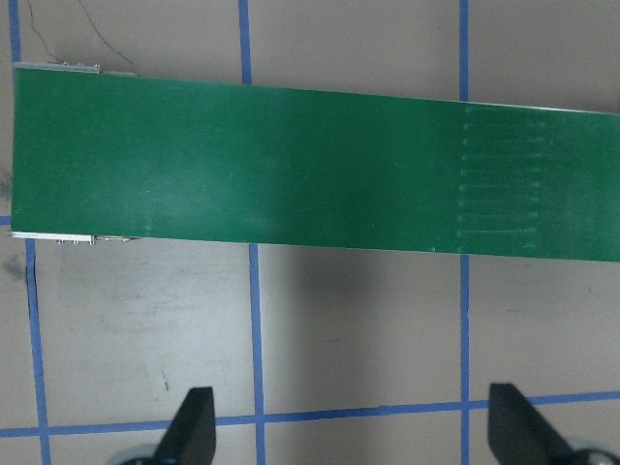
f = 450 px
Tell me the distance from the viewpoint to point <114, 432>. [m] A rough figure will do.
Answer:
0.50 m
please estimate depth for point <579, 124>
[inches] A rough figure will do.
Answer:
18 in
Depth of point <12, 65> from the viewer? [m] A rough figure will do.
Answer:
0.47 m
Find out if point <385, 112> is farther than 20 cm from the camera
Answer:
yes
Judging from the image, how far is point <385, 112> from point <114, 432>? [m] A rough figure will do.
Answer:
0.45 m
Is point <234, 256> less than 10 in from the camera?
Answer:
no
